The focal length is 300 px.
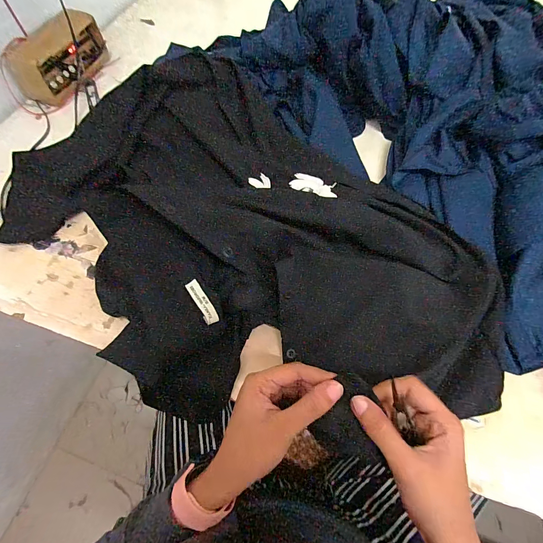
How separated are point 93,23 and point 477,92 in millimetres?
705

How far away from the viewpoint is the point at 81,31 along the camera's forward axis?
0.584 metres

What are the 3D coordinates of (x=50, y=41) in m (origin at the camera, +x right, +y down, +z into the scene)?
(-0.390, -0.406, 0.540)

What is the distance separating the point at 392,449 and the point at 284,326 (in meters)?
0.174

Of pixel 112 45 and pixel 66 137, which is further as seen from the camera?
pixel 112 45

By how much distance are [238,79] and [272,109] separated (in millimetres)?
81

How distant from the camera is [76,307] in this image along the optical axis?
40.9cm

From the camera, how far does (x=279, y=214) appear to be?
419mm

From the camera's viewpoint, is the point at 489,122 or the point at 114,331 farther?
the point at 489,122

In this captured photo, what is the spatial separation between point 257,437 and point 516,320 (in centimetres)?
34.2

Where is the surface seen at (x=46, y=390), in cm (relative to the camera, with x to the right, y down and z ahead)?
(-64.8, 34.2, 86.4)

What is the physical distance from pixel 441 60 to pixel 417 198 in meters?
0.221

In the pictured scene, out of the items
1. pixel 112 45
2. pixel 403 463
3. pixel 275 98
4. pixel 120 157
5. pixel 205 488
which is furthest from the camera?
pixel 112 45

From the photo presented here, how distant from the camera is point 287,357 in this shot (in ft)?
1.201

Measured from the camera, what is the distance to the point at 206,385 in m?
0.352

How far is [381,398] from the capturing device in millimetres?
262

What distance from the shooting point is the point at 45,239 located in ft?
1.482

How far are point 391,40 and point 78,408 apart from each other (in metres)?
1.234

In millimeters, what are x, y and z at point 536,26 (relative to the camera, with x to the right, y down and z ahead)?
(471, -435, 547)

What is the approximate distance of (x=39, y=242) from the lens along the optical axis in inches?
17.62

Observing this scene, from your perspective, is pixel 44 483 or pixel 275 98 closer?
pixel 275 98

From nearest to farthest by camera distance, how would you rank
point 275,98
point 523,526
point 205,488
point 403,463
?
point 403,463, point 205,488, point 275,98, point 523,526

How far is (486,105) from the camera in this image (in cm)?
46.1
